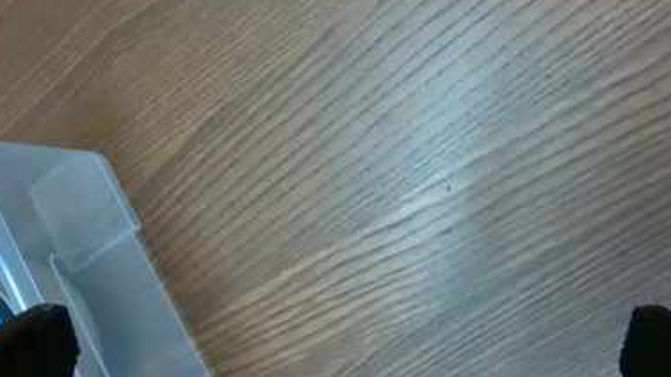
the container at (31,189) offset left or right of the gripper = left: 8.0 inches
end effector approach offset of the container = 9.9 inches
